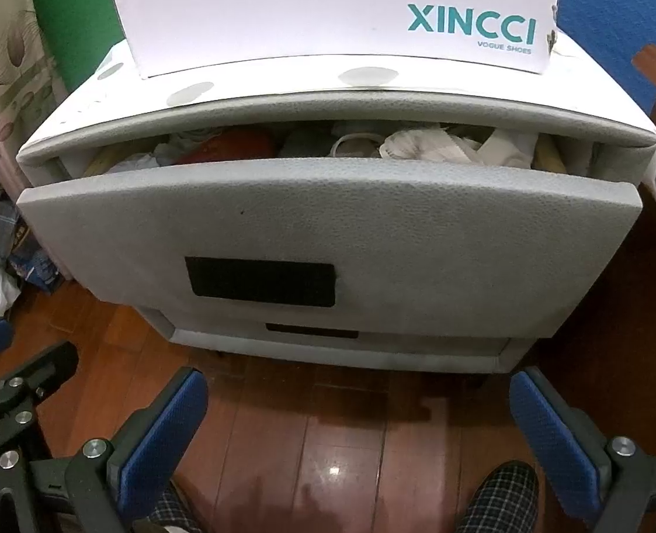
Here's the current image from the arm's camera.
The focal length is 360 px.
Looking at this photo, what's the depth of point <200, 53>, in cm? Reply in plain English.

From where the picture was taken, point <200, 53> is about 20.7 cm away.

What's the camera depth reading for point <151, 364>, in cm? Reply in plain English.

Looking through the camera, point <151, 364> is about 58.3 cm away.

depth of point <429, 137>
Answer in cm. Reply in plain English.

The estimated depth of point <429, 137> from the camera is 18.8 cm.

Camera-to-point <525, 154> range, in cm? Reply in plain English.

The range from the camera to point <525, 154> is 19.9 cm.

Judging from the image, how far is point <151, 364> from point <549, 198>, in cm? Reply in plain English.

The segment joining point <151, 364> and point <549, 198> has a length of 65.0 cm.

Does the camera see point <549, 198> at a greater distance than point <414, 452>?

No

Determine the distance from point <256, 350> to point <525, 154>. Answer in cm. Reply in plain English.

The actual distance between point <256, 350> and point <525, 154> is close to 39.6 cm.

